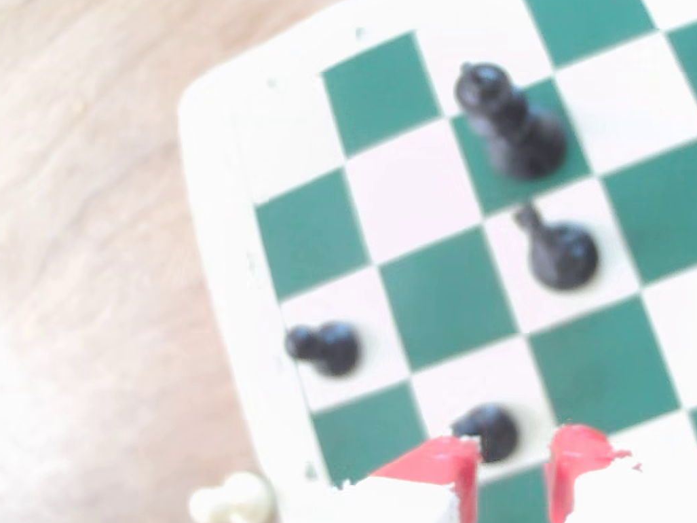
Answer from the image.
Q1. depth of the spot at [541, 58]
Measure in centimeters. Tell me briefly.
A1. The spot at [541, 58] has a depth from the camera of 25.6 centimeters.

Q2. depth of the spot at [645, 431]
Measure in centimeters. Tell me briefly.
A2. The spot at [645, 431] has a depth from the camera of 22.3 centimeters.

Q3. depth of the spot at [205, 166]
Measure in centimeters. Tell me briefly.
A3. The spot at [205, 166] has a depth from the camera of 30.6 centimeters.

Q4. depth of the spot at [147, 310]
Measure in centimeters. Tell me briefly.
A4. The spot at [147, 310] has a depth from the camera of 30.8 centimeters.

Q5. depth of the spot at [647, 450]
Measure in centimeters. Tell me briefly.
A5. The spot at [647, 450] has a depth from the camera of 22.2 centimeters.

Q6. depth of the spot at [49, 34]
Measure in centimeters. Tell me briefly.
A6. The spot at [49, 34] has a depth from the camera of 36.7 centimeters.

